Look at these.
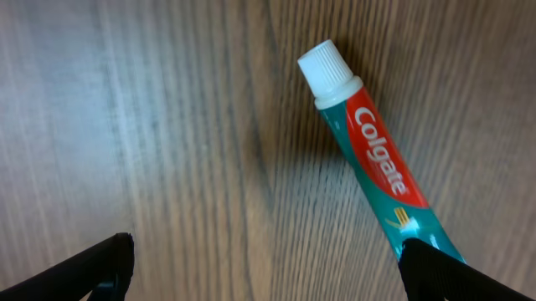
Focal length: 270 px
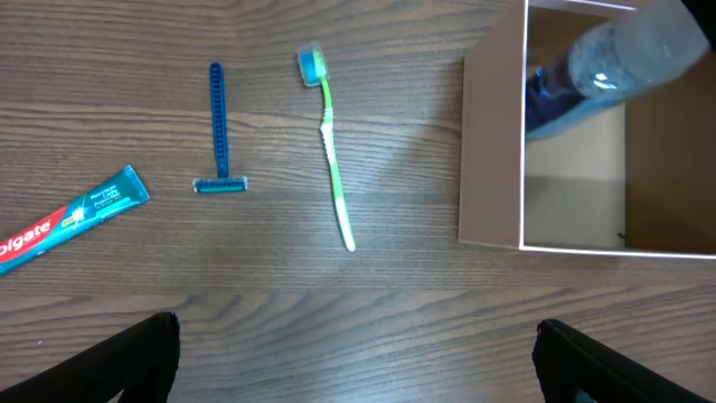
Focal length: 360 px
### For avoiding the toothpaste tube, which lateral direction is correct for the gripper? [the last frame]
Right

